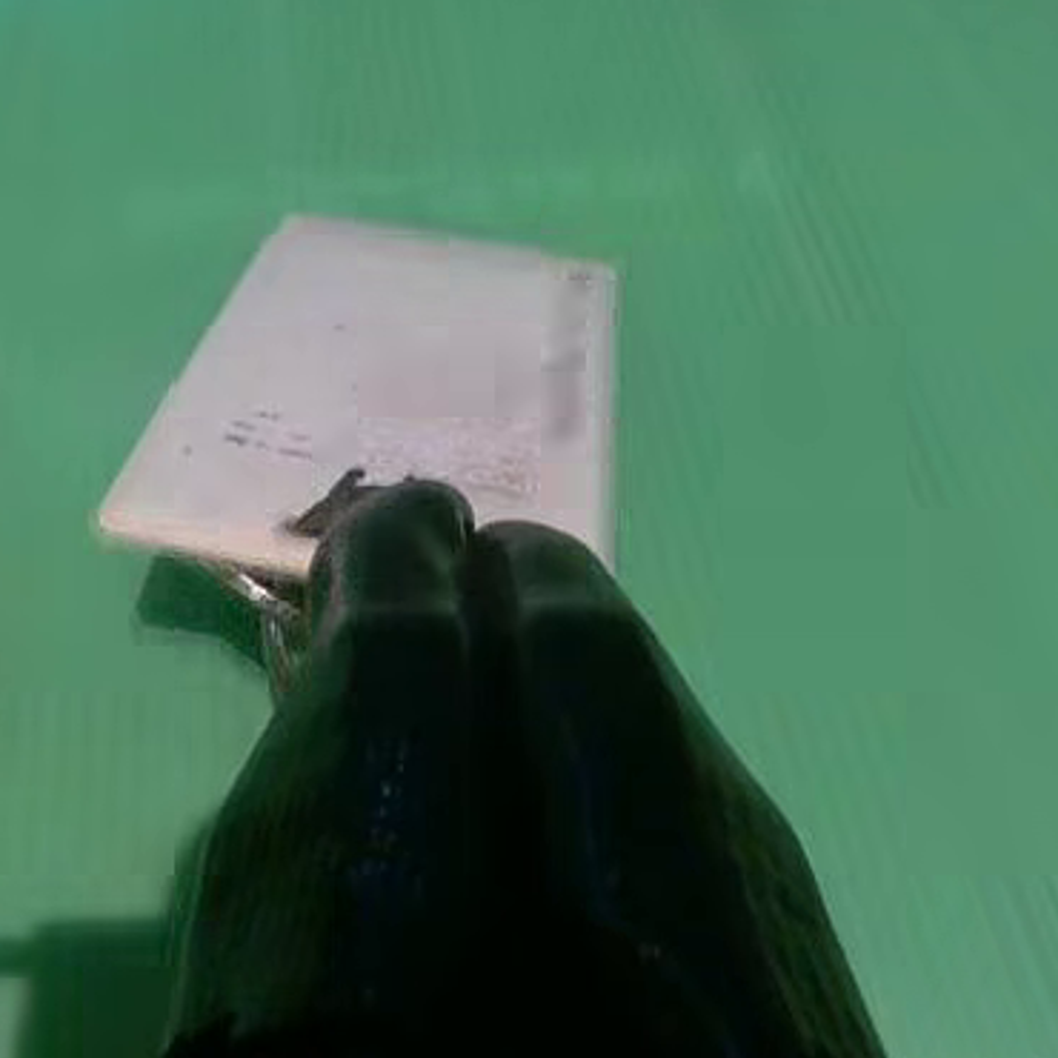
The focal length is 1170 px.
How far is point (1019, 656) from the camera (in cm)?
15.4
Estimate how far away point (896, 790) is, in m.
0.145
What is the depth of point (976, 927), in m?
0.137
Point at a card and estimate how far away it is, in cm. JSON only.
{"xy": [387, 378], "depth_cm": 14.3}
